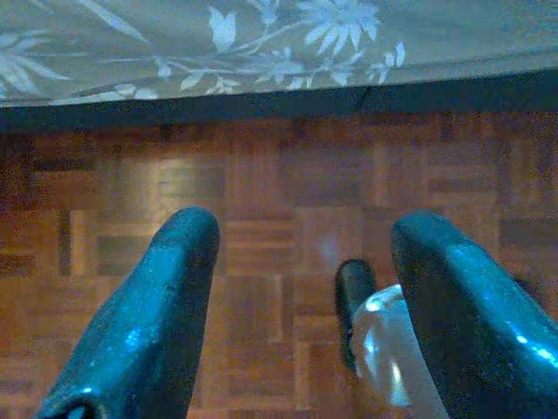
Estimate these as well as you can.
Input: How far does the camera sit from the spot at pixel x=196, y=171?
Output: Maybe 64.8cm.
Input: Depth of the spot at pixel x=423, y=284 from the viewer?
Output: 8.4cm, roughly.
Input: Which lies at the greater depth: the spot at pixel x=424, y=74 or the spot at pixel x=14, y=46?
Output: The spot at pixel x=424, y=74 lies farther out.
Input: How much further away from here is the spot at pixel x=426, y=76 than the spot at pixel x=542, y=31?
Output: by 7.1cm
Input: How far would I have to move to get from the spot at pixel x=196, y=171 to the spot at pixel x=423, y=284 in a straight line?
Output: I'd say 60.2cm.
